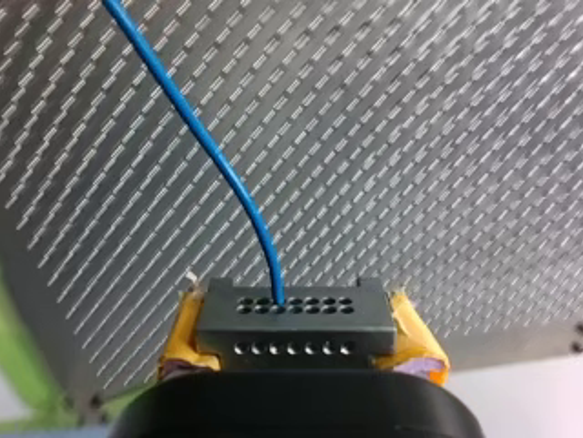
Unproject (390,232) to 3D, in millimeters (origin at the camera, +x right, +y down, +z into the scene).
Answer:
(84, 12, 464)

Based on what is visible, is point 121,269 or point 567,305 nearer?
point 121,269

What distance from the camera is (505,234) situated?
18.87 inches

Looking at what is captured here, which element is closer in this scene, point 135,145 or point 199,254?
point 135,145

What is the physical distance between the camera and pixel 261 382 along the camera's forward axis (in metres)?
0.086

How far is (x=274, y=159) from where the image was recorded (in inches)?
16.21

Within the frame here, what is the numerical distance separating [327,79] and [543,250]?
0.861 ft

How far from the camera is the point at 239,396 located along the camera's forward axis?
83mm

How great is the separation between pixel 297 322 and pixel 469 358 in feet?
1.649

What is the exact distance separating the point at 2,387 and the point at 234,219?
302mm

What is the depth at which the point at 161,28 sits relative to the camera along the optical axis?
34.9cm

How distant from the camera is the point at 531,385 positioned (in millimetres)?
628

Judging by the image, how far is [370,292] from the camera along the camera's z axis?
0.132m

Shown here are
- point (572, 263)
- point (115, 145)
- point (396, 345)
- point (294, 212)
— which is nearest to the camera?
point (396, 345)

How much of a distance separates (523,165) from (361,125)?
5.48 inches

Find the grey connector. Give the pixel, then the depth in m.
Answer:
[296, 311], 0.128 m

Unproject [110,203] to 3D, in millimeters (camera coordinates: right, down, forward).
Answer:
(-139, -12, 419)

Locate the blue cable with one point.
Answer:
[210, 150]

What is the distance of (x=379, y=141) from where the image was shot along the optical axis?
412 millimetres
